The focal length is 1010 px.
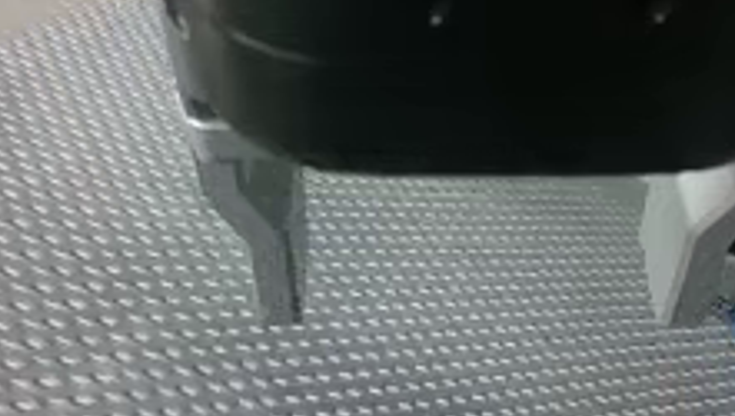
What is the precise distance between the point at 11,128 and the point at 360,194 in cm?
25.3

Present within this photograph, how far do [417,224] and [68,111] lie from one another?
0.872ft

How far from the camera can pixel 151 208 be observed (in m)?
0.670

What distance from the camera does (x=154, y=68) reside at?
0.819 m

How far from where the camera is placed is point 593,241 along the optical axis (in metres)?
0.857

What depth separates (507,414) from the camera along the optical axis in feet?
2.062

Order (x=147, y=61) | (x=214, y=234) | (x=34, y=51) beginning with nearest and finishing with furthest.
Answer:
(x=214, y=234) < (x=34, y=51) < (x=147, y=61)

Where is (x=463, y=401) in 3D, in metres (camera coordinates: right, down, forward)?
(0.060, 0.120, 0.624)

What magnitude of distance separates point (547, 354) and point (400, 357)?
120 millimetres

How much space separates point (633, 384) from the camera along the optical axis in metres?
0.704

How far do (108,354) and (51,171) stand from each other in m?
0.166

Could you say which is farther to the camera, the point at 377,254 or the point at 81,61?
the point at 81,61

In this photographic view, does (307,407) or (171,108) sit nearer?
(307,407)

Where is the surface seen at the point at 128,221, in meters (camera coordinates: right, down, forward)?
(-0.152, 0.009, 0.649)

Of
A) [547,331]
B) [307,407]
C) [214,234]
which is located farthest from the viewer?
[547,331]

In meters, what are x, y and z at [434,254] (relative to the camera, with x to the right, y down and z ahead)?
(0.049, 0.035, 0.747)

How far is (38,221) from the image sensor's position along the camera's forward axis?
61.8cm

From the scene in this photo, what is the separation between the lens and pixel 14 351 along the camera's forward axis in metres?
0.529

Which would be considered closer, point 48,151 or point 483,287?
point 48,151

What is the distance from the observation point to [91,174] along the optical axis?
26.64 inches

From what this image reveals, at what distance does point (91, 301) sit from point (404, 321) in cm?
20.3

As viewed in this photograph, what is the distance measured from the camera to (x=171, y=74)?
2.690 feet

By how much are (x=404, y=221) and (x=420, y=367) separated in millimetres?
165
